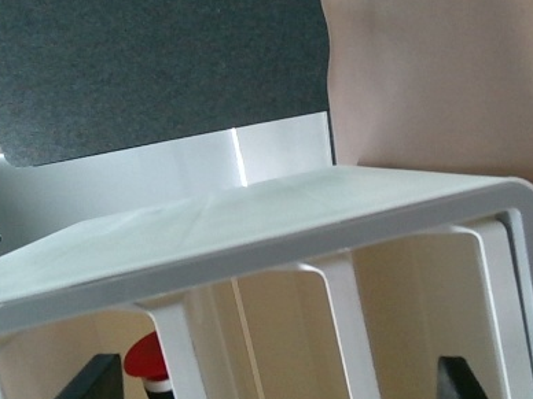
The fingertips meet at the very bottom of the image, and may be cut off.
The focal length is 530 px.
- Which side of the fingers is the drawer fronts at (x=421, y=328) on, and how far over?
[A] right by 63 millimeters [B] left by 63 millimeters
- A
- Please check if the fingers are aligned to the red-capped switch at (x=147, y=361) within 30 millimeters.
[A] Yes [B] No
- B
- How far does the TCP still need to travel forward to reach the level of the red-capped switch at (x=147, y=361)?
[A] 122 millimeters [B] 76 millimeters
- B
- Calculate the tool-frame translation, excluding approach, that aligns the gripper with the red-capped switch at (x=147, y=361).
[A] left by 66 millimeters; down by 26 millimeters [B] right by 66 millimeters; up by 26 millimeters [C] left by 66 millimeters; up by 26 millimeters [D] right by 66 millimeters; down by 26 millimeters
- A
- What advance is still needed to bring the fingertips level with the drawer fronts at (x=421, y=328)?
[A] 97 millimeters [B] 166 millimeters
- A
